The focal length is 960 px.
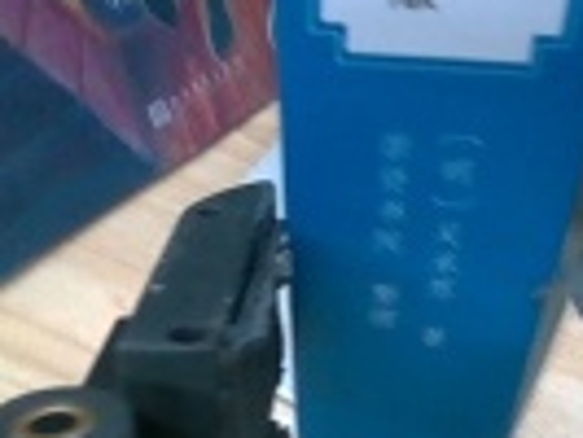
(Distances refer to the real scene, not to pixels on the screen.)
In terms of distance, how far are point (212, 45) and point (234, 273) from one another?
16.4 cm

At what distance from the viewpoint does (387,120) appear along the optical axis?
0.076 metres

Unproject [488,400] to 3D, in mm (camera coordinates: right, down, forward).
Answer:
(20, 18, 96)

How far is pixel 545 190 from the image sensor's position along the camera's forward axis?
0.255 ft

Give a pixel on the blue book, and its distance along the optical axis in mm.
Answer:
(449, 133), 76 mm

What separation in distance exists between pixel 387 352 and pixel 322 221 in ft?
0.058

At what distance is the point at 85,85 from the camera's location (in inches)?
8.48

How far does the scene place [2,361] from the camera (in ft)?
0.668

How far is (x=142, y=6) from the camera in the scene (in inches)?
8.69

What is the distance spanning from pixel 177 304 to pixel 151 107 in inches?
6.20

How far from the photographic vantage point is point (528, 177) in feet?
0.253

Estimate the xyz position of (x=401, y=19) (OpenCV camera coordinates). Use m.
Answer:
(0.009, -0.017, 0.079)

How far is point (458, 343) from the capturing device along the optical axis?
0.299 ft

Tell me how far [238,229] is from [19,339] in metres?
0.130

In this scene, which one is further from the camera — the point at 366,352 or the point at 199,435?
the point at 366,352

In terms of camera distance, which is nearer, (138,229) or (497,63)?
(497,63)

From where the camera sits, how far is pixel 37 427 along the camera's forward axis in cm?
7.1
